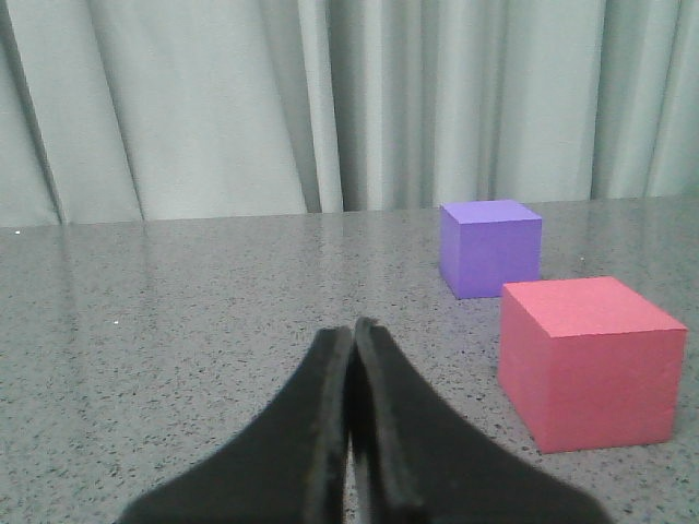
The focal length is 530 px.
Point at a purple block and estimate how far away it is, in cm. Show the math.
Position in the image: (490, 247)
Opposite edges: (439, 251), (541, 247)
Size in the image = sqrt((541 - 439)**2 + (251 - 247)**2) = 102 px
Physical size ~ 8.2 cm
Depth = focal length * physical size / size in the image = 530 * 8.2 / 102 = 42.6 cm
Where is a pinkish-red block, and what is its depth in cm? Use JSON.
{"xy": [589, 360], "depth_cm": 23.0}
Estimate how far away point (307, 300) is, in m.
0.414
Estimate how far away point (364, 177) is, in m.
0.672
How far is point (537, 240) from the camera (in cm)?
39.2
